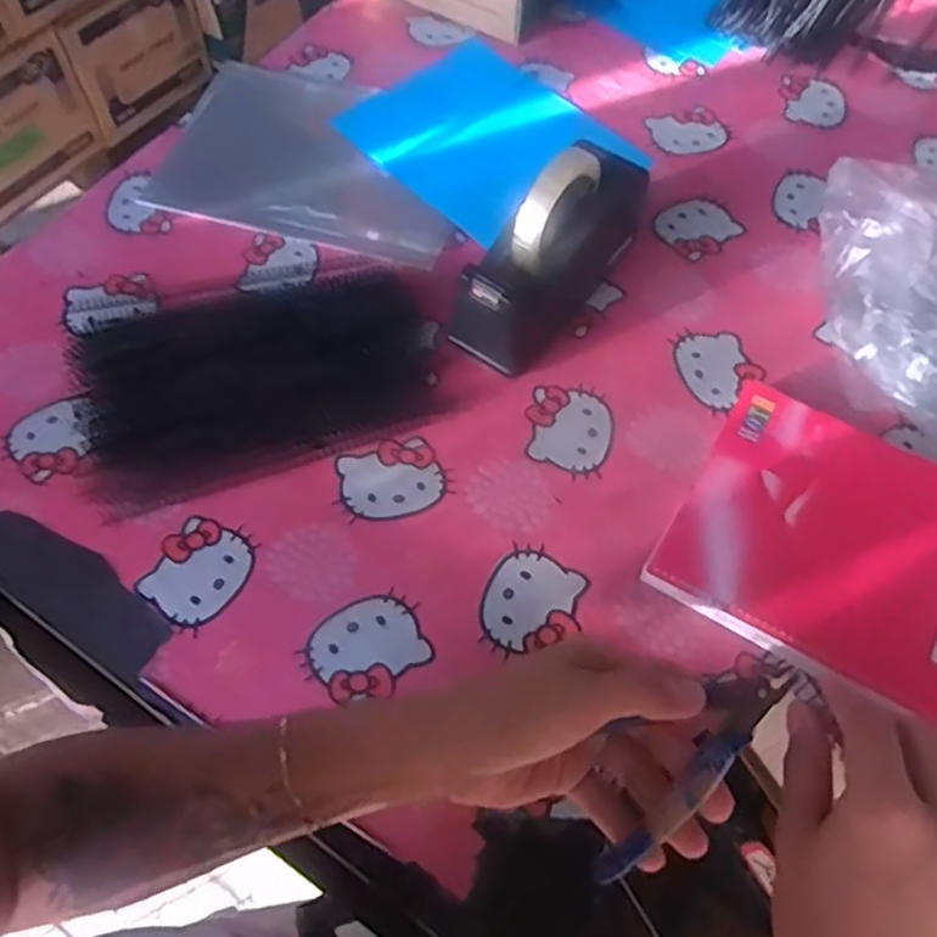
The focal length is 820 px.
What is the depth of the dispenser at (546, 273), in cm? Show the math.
Edges: (627, 160), (471, 355)
Actual size ≈ 21.3 cm
Apparent size = √((627 − 471)² + (355 − 160)²) = 250 px
Depth = focal length × actual size / apparent size = 820 × 21.3 / 250 = 69.9 cm
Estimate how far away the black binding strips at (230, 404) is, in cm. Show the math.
Edges: (88, 427), (426, 330)
Actual size ≈ 29.1 cm
Apparent size = √((426 − 88)² + (427 − 330)²) = 352 px
Depth = focal length × actual size / apparent size = 820 × 29.1 / 352 = 67.8 cm
